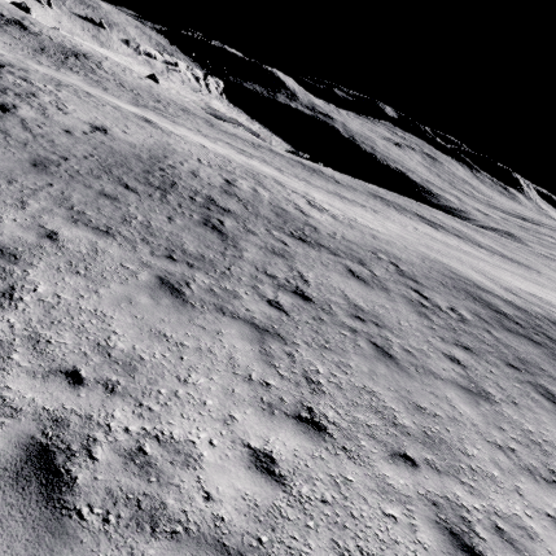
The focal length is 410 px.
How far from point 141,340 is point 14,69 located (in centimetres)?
2105

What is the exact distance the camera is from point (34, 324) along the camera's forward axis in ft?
17.7

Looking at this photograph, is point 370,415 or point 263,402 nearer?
point 263,402

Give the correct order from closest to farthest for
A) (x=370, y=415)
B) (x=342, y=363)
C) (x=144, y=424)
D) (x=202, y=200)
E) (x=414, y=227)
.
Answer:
(x=144, y=424)
(x=370, y=415)
(x=342, y=363)
(x=202, y=200)
(x=414, y=227)

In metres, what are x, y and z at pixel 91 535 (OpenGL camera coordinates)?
(-1.37, -1.93, -3.16)

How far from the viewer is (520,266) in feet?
147

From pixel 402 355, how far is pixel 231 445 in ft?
15.1

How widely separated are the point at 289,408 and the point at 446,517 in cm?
226

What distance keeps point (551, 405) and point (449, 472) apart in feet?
15.1

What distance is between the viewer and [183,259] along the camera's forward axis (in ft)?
28.7

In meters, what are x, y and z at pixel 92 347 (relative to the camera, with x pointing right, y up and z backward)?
(-2.21, -0.88, -5.32)

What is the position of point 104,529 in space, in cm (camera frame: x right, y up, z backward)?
(-131, -193, -323)

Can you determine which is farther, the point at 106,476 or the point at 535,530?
the point at 535,530

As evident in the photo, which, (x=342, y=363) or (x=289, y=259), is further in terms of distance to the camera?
(x=289, y=259)

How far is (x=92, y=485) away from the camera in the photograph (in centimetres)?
356

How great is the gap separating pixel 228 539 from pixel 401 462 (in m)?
2.59

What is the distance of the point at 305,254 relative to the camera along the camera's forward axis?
11.7m

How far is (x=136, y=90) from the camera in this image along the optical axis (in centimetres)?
6153

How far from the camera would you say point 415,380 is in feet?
23.5

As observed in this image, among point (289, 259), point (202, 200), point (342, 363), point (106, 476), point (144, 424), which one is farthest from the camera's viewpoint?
point (202, 200)

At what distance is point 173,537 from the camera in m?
3.30

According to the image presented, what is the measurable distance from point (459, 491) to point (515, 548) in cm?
83

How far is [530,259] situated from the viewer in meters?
55.6
